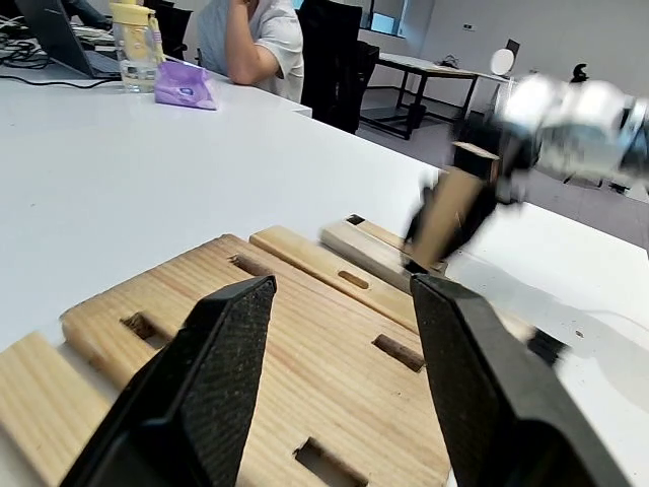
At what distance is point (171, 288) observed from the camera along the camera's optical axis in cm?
20.7

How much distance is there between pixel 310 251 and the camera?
28.0cm

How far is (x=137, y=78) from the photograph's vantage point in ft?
2.11

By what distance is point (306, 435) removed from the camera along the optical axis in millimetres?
150

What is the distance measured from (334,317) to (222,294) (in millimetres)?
146

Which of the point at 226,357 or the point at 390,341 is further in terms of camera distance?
the point at 390,341

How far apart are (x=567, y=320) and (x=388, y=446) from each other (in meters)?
0.26

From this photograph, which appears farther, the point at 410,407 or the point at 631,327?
the point at 631,327

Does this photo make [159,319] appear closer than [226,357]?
No

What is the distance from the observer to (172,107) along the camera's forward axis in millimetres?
622

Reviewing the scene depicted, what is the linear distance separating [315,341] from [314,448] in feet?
0.20

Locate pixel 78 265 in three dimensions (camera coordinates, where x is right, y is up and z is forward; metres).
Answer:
(-0.204, -0.003, 0.247)

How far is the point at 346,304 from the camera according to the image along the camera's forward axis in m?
0.23

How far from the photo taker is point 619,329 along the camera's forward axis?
0.31 meters

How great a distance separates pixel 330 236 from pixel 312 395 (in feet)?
0.57

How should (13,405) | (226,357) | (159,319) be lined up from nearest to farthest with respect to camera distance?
(226,357) → (13,405) → (159,319)

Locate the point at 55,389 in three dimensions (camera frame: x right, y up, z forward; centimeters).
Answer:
(-13.3, -6.1, 14.6)

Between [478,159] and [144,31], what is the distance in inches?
28.03

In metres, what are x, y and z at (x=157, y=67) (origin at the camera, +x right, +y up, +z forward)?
(-0.341, 0.378, 0.597)

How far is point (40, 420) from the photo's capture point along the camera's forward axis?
133mm

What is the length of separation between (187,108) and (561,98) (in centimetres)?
64.2

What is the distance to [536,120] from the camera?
0.27 metres

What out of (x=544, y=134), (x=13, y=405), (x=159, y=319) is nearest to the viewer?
(x=13, y=405)
